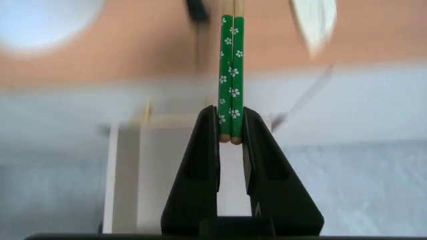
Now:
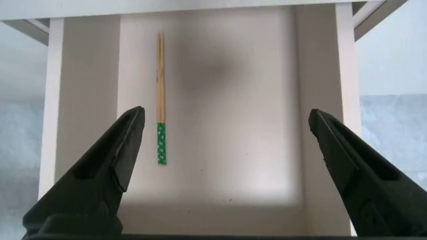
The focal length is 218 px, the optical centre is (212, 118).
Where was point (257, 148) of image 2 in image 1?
[232, 188]
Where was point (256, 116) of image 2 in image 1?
[231, 167]
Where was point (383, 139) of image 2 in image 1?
[335, 175]
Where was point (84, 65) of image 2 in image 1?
[125, 143]
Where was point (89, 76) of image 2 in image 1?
[126, 148]
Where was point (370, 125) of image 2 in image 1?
[325, 165]
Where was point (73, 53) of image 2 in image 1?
[121, 137]
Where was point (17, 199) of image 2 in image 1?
out of view
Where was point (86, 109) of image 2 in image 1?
[125, 169]
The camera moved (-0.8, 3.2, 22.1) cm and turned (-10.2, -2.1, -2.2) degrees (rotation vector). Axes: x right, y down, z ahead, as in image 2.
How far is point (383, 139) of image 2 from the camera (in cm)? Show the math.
Same point in image 1: (335, 175)
Lens distortion: small
Without the rotation = (335, 175) rotated by (10.2, 2.1, 2.2) degrees = (340, 140)
Parallax in x = 340 − 383 = -43 px
Pixels from centre = 340 − 212 = 128 px
Depth = (focal length × move right − pixels from centre × move ahead) ÷ parallax = (218 × (-0.8) − 128 × 22.1) ÷ (-43) = (-174.4 − 2828.8) ÷ (-43) = -3003.2 ÷ (-43) = 69.8 cm
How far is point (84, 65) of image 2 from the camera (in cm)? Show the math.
Same point in image 1: (125, 143)
Lens distortion: small
Without the rotation = (125, 143) rotated by (10.2, 2.1, 2.2) degrees = (134, 101)
Parallax in x = 134 − 84 = 50 px
Pixels from centre = 134 − 212 = -78 px
Depth = (focal length × move right − pixels from centre × move ahead) ÷ parallax = (218 × (-0.8) − (-78) × 22.1) ÷ 50 = (-174.4 − (-1723.8)) ÷ 50 = 1549.4 ÷ 50 = 31.0 cm
